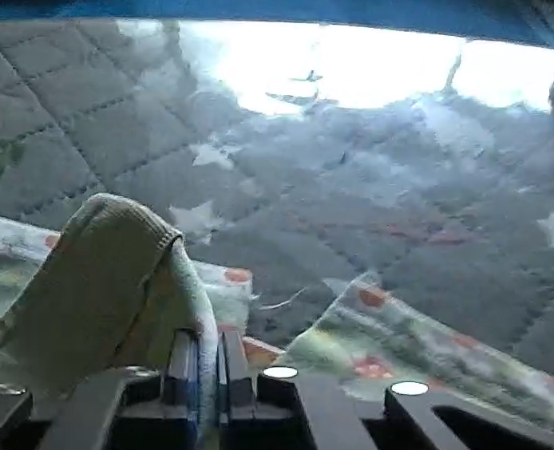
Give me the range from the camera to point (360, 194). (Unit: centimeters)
From the lens, point (360, 194) is about 25.0 cm away.
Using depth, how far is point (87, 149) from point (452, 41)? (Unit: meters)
A straight line from point (87, 149) to point (452, 41) would be 0.240 m long.
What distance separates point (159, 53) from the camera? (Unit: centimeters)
From the viewpoint of this photo, point (159, 53) is 33.6 cm away.
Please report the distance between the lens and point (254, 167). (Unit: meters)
Looking through the camera, point (254, 167) is about 0.261 m away.
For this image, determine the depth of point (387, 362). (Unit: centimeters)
Relative to the camera, point (387, 362) sits at a depth of 18.9 cm.
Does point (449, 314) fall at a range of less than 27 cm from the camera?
Yes.
